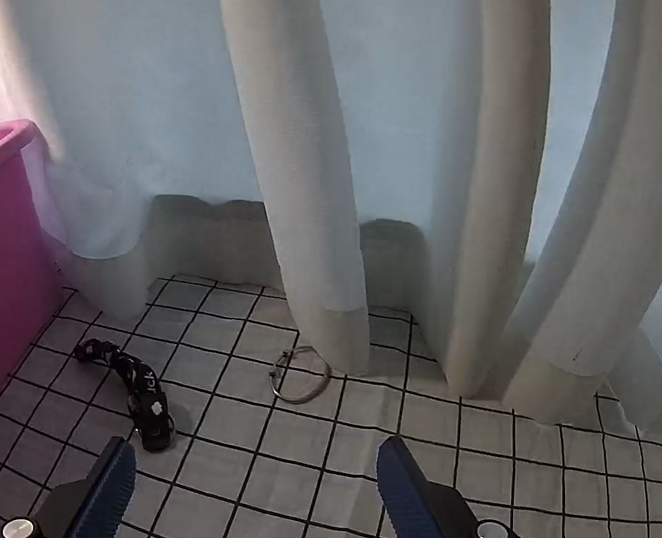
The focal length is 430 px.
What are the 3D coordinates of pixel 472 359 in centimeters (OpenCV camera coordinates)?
(10.4, 6.1, 29.2)

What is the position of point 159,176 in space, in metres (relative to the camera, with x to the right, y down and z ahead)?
(-0.147, -0.087, 0.351)

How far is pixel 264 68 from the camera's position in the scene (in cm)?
19.2

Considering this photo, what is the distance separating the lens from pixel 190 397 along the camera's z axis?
29.8 cm

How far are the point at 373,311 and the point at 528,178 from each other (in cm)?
21.5

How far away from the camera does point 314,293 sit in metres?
0.28

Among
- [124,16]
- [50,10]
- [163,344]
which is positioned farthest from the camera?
[163,344]

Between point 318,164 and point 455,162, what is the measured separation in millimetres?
87

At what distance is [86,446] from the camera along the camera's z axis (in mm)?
255

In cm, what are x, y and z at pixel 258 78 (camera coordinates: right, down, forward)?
(-3.2, -9.7, 19.8)

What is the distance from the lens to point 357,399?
1.012 ft

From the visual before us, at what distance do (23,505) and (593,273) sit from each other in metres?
0.40

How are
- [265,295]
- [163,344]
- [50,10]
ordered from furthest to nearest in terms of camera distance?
[265,295]
[163,344]
[50,10]

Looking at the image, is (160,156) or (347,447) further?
(160,156)

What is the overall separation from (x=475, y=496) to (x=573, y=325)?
13.2 cm

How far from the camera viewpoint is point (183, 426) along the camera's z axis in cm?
27.8

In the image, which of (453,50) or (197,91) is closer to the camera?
(453,50)

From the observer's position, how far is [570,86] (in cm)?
24.8

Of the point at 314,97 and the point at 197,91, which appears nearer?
the point at 314,97

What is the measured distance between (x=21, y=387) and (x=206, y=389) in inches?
6.76

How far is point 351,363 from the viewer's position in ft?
1.03

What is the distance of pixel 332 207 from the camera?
0.24 metres

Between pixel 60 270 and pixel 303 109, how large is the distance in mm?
300
